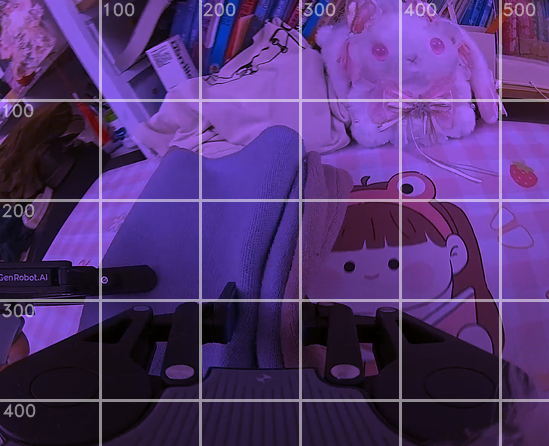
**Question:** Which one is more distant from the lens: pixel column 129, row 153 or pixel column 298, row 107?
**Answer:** Pixel column 129, row 153.

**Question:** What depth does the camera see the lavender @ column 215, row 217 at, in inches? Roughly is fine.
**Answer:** 6 inches.

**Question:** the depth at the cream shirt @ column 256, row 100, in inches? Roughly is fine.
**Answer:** 13 inches.

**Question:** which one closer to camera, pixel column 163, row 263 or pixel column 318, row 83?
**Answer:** Pixel column 163, row 263.

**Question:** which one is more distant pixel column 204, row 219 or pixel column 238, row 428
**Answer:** Pixel column 204, row 219.

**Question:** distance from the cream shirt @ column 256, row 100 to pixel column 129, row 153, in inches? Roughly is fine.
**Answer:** 15 inches.

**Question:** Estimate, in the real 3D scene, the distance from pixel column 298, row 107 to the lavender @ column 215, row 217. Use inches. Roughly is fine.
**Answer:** 8 inches.

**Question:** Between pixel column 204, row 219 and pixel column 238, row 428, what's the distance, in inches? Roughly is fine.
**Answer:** 5 inches.

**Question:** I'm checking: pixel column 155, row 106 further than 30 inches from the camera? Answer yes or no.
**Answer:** No.

